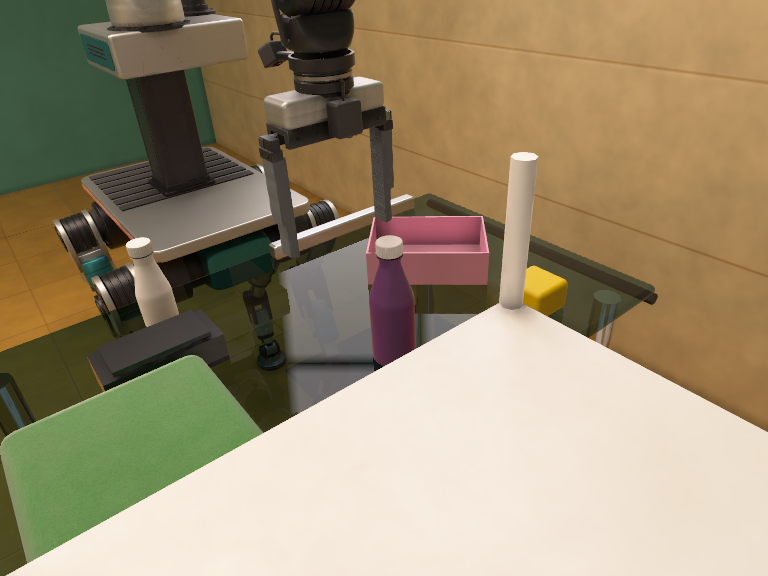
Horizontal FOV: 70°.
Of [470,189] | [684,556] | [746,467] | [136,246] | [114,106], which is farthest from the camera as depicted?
[114,106]

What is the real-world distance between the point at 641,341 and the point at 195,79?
334.8 centimetres

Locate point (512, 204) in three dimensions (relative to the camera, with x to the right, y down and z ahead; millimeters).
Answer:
(136, -89, 587)

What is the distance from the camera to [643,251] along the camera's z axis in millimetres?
1650

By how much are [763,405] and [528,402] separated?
137.7cm

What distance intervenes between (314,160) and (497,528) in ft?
9.137

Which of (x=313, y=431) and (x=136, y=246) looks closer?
(x=313, y=431)

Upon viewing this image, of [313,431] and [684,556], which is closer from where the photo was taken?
[684,556]

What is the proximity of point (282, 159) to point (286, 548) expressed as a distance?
1.224 ft

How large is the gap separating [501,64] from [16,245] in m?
2.477

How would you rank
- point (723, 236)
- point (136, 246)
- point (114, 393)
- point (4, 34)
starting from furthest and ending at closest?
point (4, 34)
point (723, 236)
point (136, 246)
point (114, 393)

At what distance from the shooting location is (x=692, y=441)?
476 mm

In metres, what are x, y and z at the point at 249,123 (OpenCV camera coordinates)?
(-0.852, -1.042, 3.503)

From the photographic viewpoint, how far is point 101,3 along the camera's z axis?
3297mm

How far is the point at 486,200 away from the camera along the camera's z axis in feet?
6.858

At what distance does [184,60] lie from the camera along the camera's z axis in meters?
1.099

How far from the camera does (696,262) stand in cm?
153.3

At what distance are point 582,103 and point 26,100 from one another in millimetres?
3193

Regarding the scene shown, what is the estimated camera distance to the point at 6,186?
3366 millimetres

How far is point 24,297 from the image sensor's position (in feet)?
7.683

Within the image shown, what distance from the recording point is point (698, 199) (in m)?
1.467

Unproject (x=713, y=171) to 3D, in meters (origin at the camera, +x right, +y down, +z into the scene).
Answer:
(0.841, -0.297, 1.411)

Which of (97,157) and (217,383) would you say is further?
(97,157)
